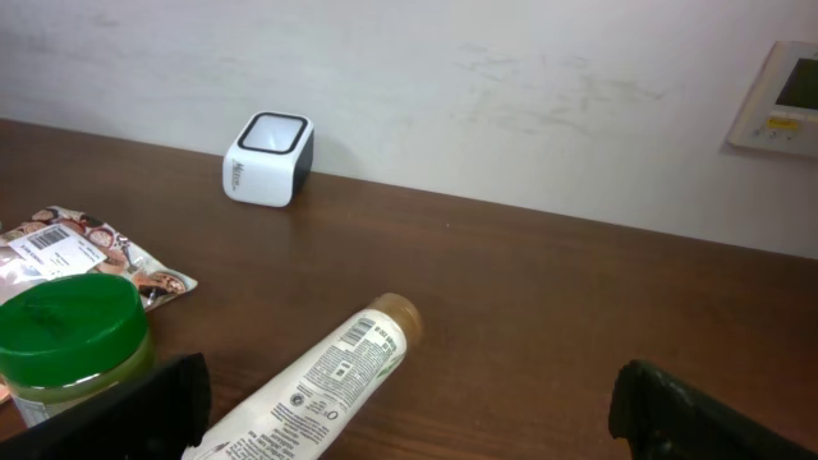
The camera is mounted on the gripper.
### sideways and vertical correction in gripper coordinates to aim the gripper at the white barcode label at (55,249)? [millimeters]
The in-plane displacement from the gripper axis to the white barcode label at (55,249) amounts to 283 millimetres to the left and 82 millimetres down.

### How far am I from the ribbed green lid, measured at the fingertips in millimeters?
Estimated at 213 millimetres.

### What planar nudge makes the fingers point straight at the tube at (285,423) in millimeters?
Adjust 68 millimetres to the left and 125 millimetres down.

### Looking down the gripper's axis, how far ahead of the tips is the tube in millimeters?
93 millimetres in the pointing direction.

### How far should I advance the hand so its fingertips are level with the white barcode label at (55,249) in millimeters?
About 220 millimetres along the axis.

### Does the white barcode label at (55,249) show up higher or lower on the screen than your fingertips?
In the 2D image, the white barcode label at (55,249) appears higher than the fingertips.

